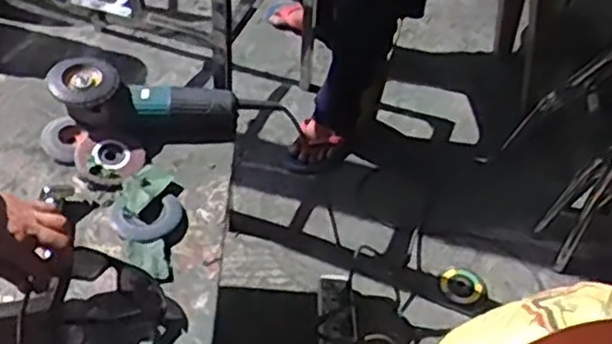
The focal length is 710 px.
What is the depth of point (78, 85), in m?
0.99
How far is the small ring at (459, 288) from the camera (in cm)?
132.8
